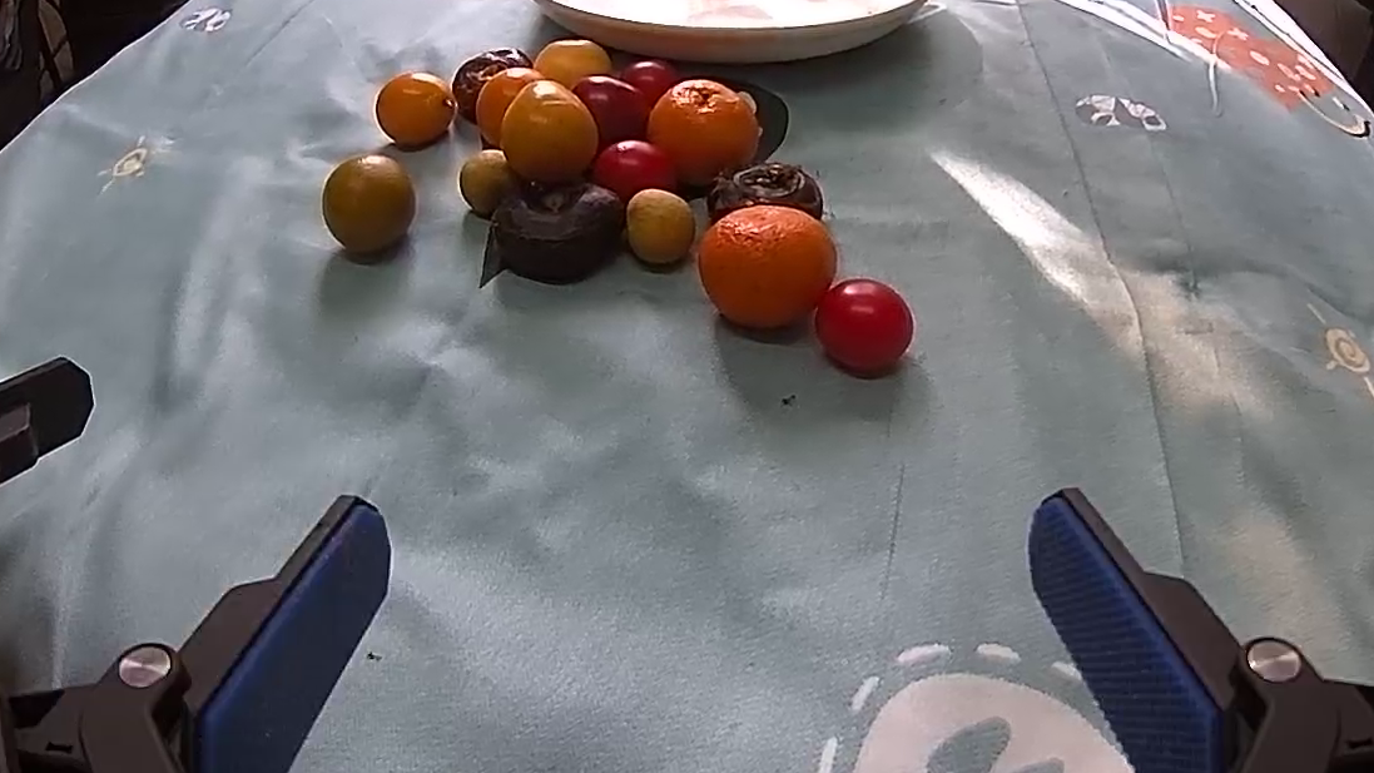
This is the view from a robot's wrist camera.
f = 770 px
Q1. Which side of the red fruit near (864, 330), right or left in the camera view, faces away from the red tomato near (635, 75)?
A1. right

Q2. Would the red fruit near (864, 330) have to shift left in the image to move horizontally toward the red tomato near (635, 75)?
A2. yes

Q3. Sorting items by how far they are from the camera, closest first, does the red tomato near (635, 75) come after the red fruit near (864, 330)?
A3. yes

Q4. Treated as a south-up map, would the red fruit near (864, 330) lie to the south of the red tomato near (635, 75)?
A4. no

